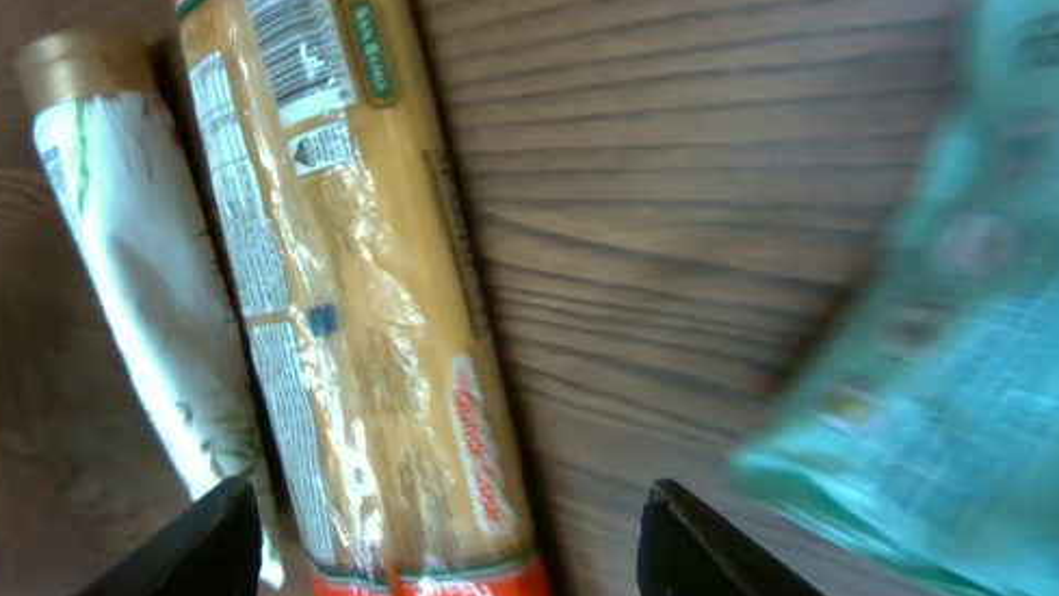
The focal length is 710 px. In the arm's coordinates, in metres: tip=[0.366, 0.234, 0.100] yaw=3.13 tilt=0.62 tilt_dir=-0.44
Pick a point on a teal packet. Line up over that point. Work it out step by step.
Teal packet: at (951, 449)
Going straight down, the gripper lands at: (673, 328)
Offset right in the picture ≈ 0.060 m
Offset up in the picture ≈ -0.004 m
Picture right, in the arm's axes = (cos(yaw), sin(yaw)) = (cos(3.13), sin(3.13)) = (-1.000, 0.012)
Picture up, in the arm's axes = (-sin(yaw), cos(yaw)) = (-0.012, -1.000)
Move = offset right * picture right + offset up * picture up = 0.060 * (-1.000, 0.012) + (-0.004) * (-0.012, -1.000) = (-0.060, 0.005) m
New position = tip + move = (0.366, 0.234) + (-0.060, 0.005) = (0.306, 0.239) m
Distance to move = sqrt((-0.060)^2 + 0.005^2) = 0.060 m
Already lined up (within 0.02 m)? 0.060 >= 0.02, so no
